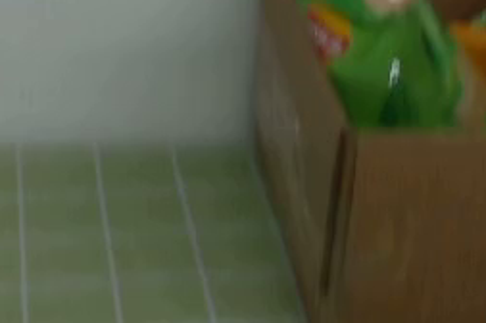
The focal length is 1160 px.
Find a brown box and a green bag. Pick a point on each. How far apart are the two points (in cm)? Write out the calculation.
Brown box: pixel (400, 220), depth: about 51.8 cm
Green bag: pixel (400, 72), depth: about 52.2 cm
Gap across the image: about 6.6 cm
Depth gap = 52.2 - 51.8 = 0.4 cm
Total distance = sqrt(gap across the image^2 + depth gap^2) = sqrt(6.6^2 + 0.4^2) = 6.6 cm
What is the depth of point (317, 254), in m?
0.559
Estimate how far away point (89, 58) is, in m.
0.733
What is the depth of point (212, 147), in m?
0.755
